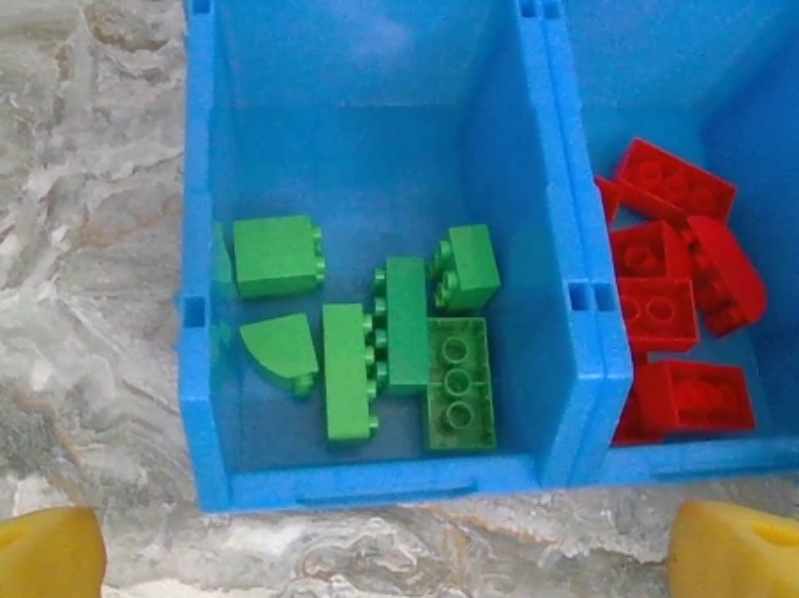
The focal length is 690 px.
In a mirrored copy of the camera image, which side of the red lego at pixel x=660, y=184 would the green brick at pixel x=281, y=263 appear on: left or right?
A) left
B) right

B) right

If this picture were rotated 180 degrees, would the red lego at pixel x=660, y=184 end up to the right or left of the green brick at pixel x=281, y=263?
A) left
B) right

A) left

